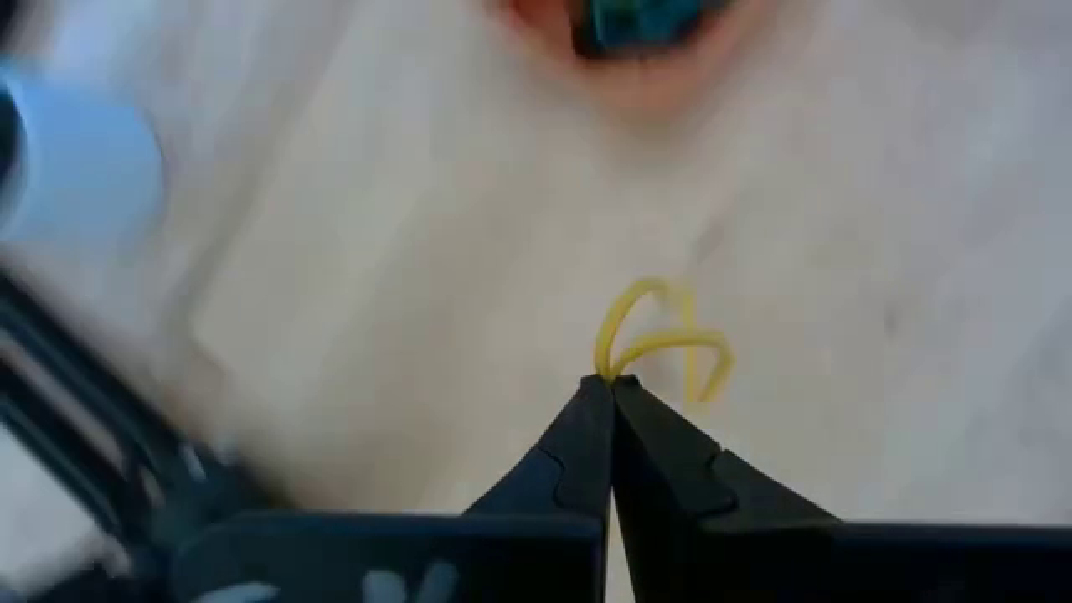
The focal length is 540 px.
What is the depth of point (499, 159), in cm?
28.9
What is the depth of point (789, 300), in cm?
25.4
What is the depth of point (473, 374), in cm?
29.6
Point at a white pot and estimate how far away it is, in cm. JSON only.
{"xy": [84, 183], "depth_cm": 31.4}
